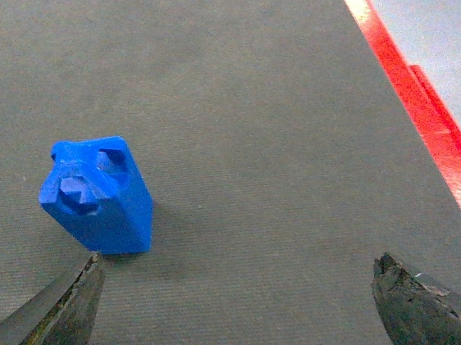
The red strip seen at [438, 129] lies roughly 0.294m from the fingertips.
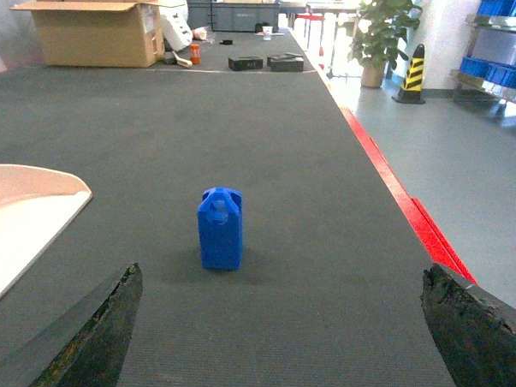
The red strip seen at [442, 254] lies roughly 0.408m from the fingertips.
